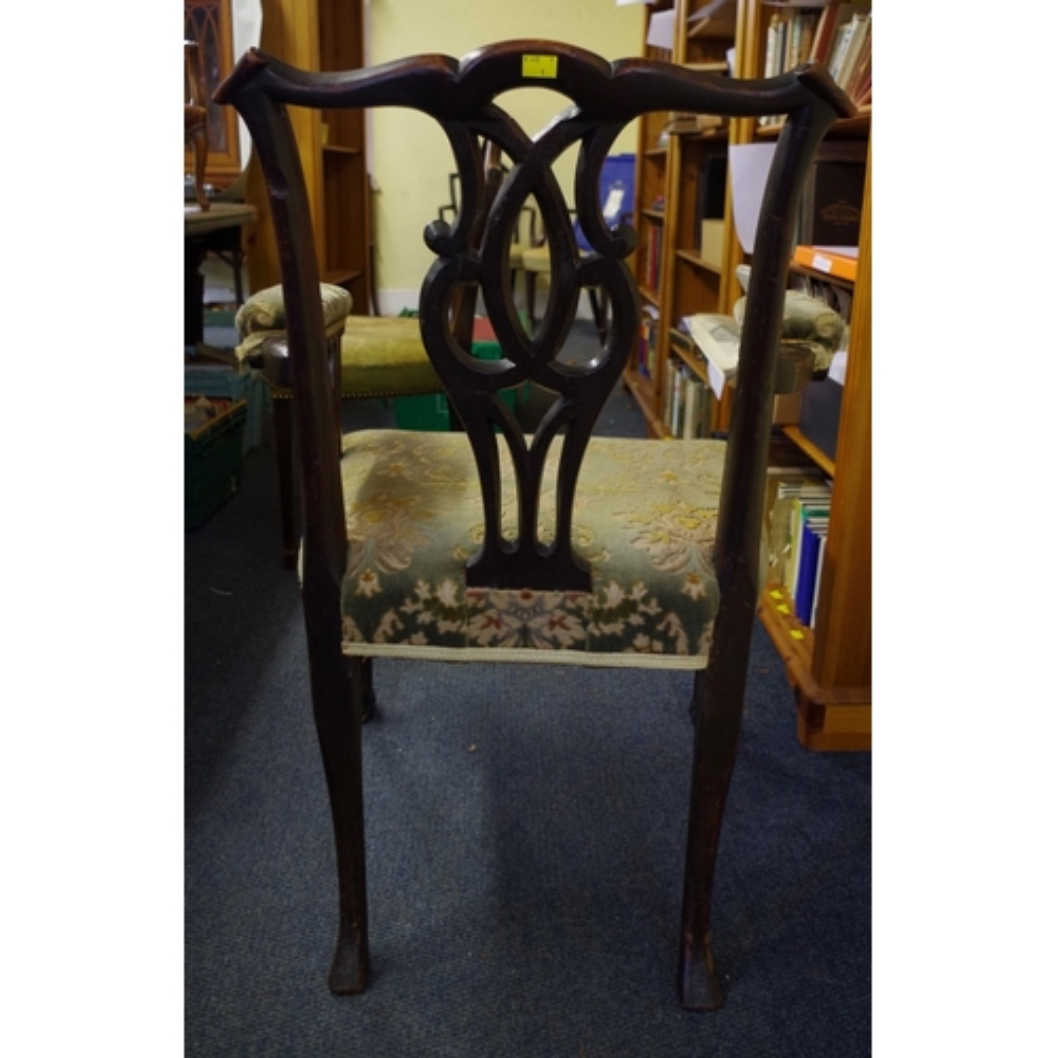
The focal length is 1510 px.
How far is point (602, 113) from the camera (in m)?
1.428
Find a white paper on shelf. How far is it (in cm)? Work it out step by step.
Location: (748, 187)
Edge pixels: (745, 252), (752, 144)
Apparent size = √((752 − 745)² + (252 − 144)²) = 108 px
True size ≈ 19.2 cm
Distance = focal length × true size / apparent size = 1510 × 19.2 / 108 = 268.4 cm
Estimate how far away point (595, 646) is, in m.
1.656
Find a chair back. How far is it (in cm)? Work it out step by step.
Location: (489, 276)
Edge pixels: (515, 41), (546, 587)
Apparent size = √((546 − 515)² + (587 − 41)²) = 547 px
True size ≈ 53.8 cm
Distance = focal length × true size / apparent size = 1510 × 53.8 / 547 = 148.5 cm
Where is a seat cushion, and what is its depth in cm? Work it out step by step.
Location: (530, 625)
Edge pixels: (352, 549), (712, 561)
Apparent size = √((712 − 352)² + (561 − 549)²) = 360 px
True size ≈ 39.4 cm
Distance = focal length × true size / apparent size = 1510 × 39.4 / 360 = 165.3 cm
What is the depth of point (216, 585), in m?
2.801
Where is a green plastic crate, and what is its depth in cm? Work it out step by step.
Location: (212, 462)
Edge pixels: (195, 527), (229, 400)
Apparent size = √((229 − 195)² + (527 − 400)²) = 131 px
True size ≈ 27.5 cm
Distance = focal length × true size / apparent size = 1510 × 27.5 / 131 = 317.0 cm
